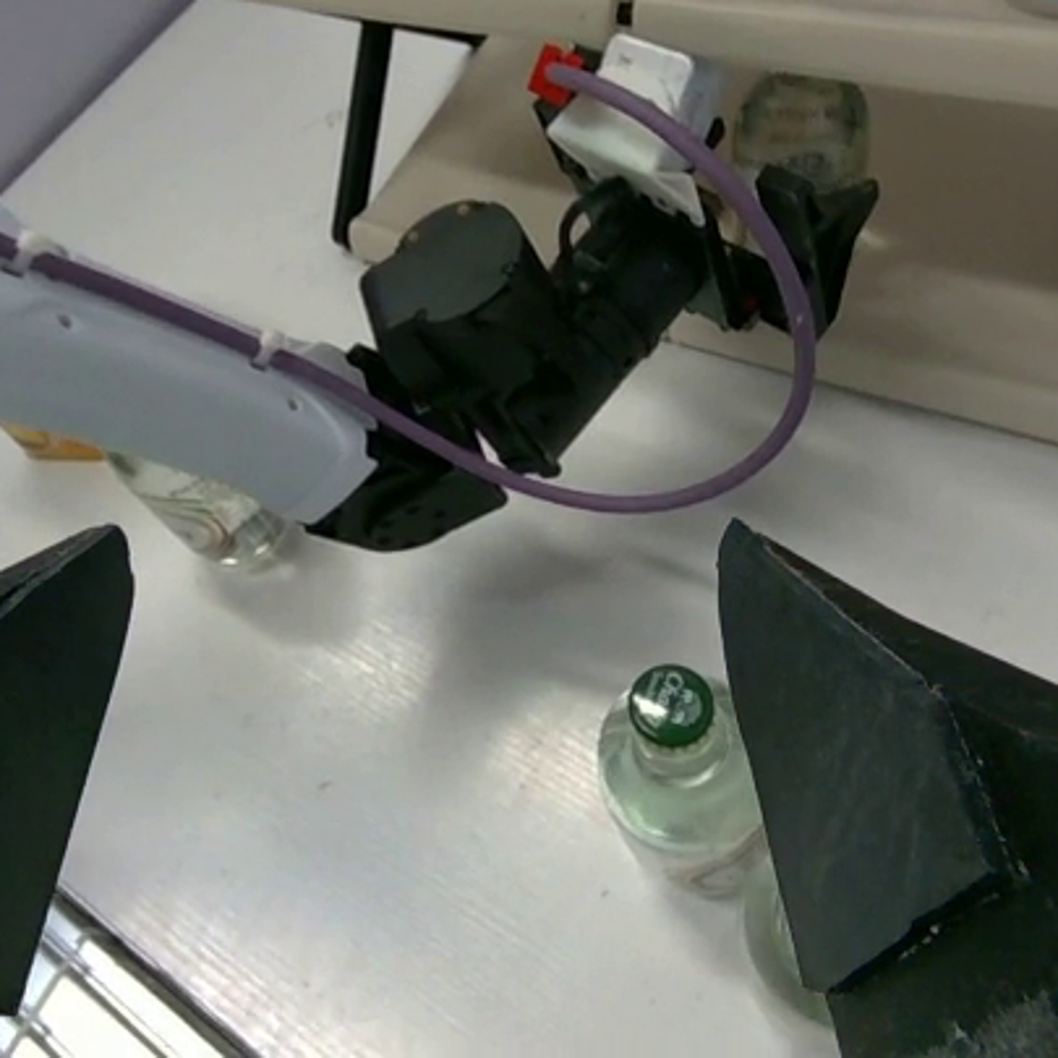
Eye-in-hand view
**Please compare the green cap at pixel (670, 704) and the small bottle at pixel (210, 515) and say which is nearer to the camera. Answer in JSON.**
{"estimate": "green cap"}

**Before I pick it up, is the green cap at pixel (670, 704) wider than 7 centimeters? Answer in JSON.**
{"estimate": false}

